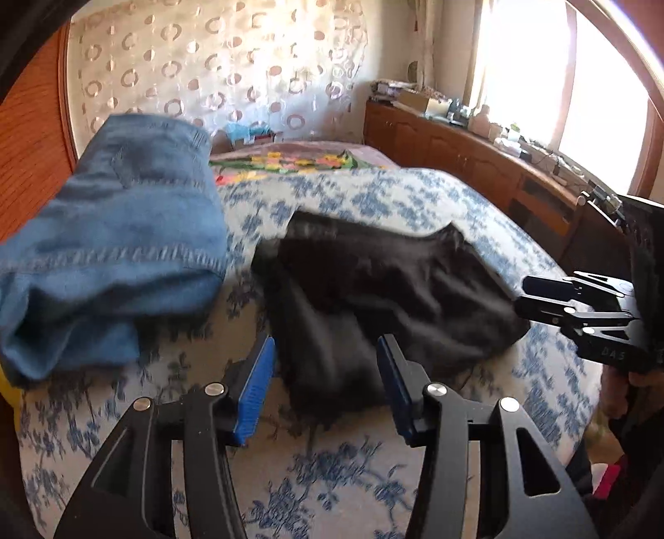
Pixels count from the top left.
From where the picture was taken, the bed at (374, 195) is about 32.9 cm away.
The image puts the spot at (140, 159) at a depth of 17.1 cm.
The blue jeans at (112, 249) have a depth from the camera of 10.9 cm.
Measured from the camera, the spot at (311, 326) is 14.4 cm away.
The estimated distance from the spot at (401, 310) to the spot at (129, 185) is 23.0 cm.
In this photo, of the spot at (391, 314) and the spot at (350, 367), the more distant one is the spot at (391, 314).
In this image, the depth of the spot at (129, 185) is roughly 15.4 cm.
